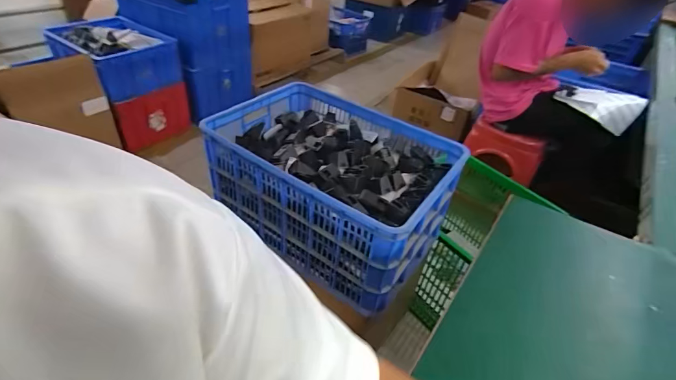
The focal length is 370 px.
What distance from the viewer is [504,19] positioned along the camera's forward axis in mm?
1244

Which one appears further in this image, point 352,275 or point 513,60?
point 513,60

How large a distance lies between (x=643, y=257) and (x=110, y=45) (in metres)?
2.424

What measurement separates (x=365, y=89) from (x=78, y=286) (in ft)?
8.643

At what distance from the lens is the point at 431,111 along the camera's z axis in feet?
6.924

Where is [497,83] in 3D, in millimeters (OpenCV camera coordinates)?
(609, -405, 1396)

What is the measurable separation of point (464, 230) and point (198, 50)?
1812 mm

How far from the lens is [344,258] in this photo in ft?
2.708

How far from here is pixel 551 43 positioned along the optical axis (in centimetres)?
124.1

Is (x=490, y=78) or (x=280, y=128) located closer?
(x=280, y=128)

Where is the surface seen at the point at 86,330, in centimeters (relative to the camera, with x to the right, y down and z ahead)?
(-11.0, 6.1, 15.9)

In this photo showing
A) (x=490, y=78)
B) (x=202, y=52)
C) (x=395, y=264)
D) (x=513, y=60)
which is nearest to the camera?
(x=395, y=264)

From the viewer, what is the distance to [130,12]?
2204mm

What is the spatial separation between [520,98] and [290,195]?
104.5 centimetres

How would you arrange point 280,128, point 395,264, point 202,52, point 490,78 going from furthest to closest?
point 202,52, point 490,78, point 280,128, point 395,264

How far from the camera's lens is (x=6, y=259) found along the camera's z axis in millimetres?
142

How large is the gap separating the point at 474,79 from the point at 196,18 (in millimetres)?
1689

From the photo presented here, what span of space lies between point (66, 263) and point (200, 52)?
7.606ft

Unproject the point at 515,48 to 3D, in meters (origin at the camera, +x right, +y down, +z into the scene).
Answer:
(0.611, -0.486, 1.258)

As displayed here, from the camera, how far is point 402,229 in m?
0.678

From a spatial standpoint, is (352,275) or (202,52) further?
(202,52)

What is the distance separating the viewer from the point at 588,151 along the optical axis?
146.1 cm

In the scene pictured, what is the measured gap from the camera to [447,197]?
96.8cm
